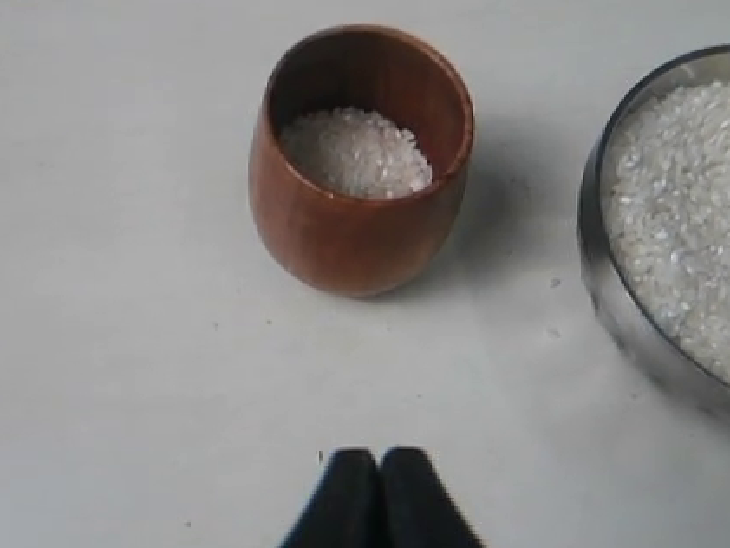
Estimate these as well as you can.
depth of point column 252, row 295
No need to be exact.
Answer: 32 cm.
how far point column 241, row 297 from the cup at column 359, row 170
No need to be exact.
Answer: 7 cm.
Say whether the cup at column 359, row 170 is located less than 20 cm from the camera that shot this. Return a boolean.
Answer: False
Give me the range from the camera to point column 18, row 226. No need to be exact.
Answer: 32 cm.
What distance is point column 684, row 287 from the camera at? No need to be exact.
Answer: 28 cm.
